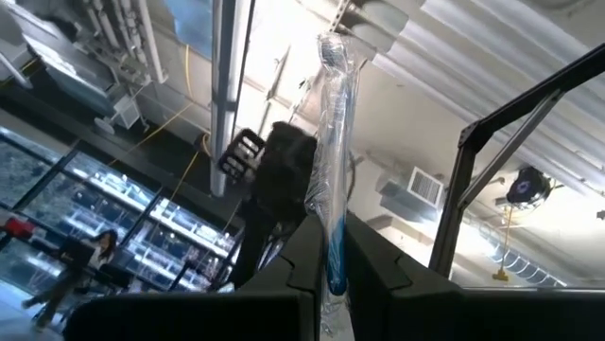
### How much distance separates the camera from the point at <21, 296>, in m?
3.420 m.

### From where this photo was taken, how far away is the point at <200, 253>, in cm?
409.3 cm.

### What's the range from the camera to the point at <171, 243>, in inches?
159.3 in.

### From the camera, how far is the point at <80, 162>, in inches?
161.7 in.

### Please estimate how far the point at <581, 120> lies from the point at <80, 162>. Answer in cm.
522.4 cm.

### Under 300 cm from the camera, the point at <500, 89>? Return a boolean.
True

